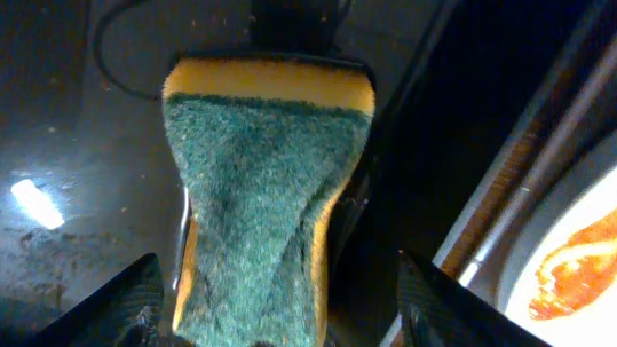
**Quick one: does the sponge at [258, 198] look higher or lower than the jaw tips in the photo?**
higher

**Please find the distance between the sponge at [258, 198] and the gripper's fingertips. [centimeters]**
2

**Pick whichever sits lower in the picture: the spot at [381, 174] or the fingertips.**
the fingertips

